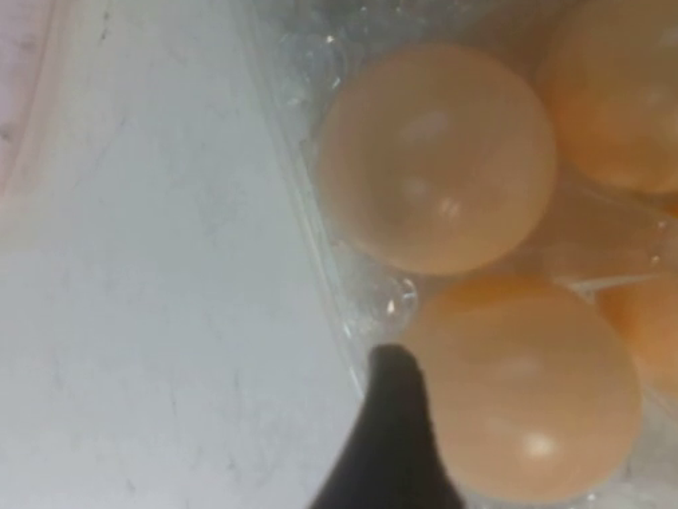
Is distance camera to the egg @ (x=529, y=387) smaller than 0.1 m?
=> No.
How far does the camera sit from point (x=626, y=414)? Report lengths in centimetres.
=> 14.8 cm.
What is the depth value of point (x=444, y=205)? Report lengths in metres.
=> 0.143 m.
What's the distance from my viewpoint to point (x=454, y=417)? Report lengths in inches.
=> 5.8 in.
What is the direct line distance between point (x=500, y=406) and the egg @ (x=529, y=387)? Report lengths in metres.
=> 0.006 m.
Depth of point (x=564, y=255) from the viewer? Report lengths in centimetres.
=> 16.7 cm.
